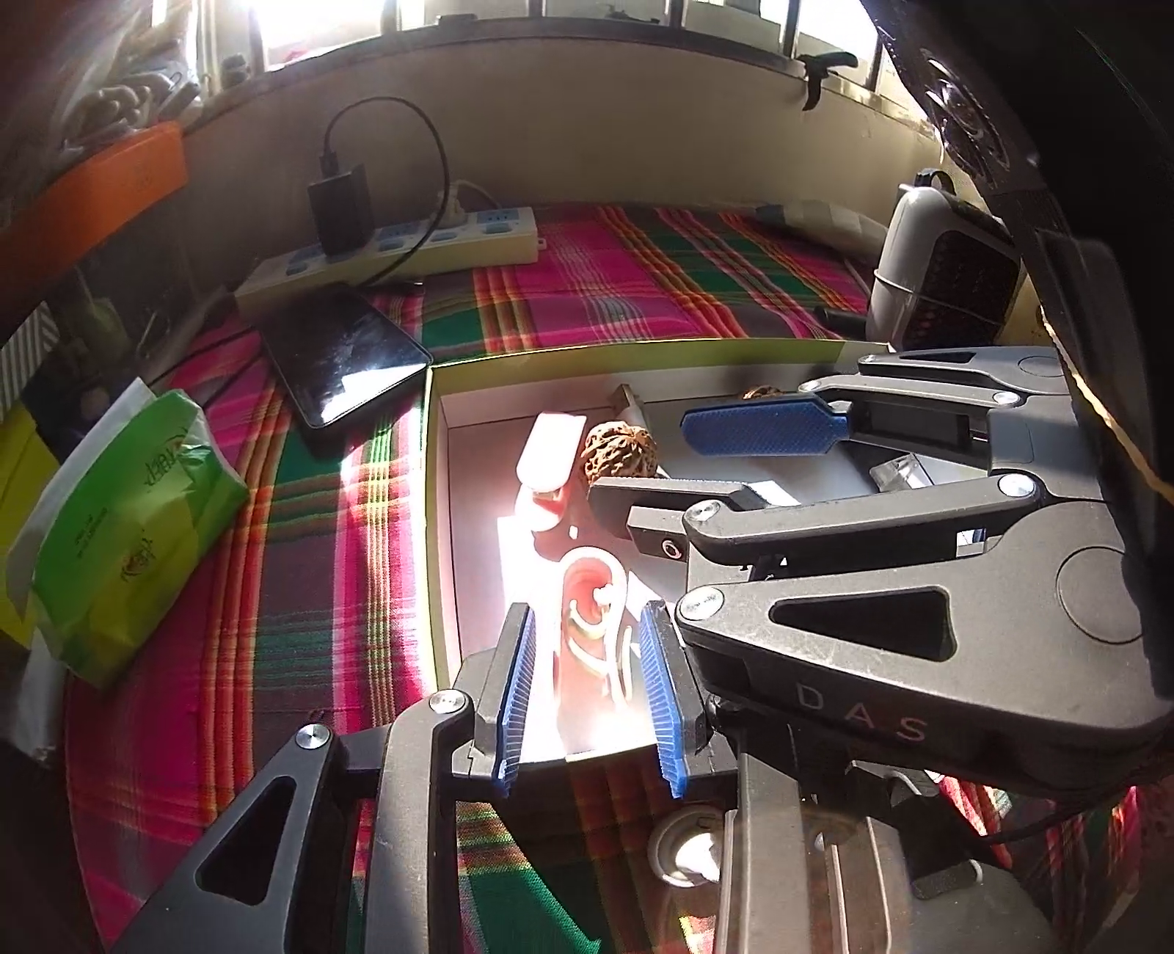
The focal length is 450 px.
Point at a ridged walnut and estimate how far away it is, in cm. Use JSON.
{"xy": [618, 450], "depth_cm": 15.0}
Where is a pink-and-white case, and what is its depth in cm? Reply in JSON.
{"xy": [547, 456], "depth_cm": 15.6}
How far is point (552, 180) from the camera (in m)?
0.379
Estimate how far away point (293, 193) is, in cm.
29.8
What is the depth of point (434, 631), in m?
0.111
